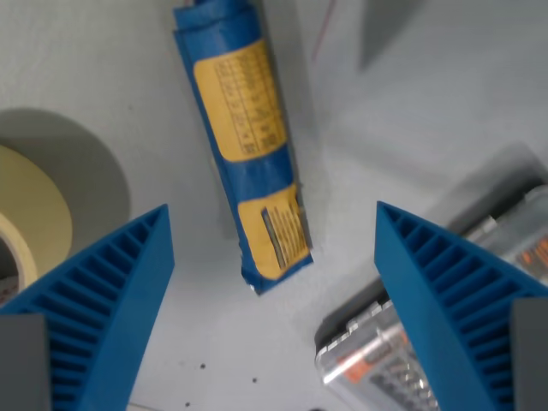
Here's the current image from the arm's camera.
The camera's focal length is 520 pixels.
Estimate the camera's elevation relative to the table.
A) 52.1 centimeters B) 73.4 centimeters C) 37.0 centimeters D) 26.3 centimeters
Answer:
D
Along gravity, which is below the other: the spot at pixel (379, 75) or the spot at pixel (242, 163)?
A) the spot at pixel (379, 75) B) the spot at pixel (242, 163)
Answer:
A
